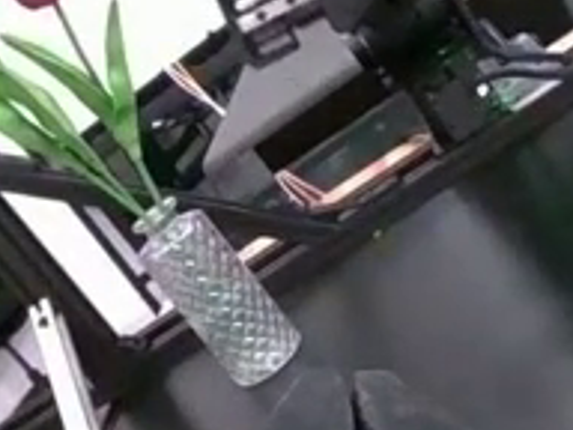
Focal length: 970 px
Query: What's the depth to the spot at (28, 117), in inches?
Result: 23.2 inches
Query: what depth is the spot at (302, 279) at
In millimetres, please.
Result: 781 millimetres
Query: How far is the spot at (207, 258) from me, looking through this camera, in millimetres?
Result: 636 millimetres
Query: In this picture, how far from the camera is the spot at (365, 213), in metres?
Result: 0.770 metres
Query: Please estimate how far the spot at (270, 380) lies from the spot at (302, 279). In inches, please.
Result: 6.0 inches
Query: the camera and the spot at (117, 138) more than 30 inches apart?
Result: no
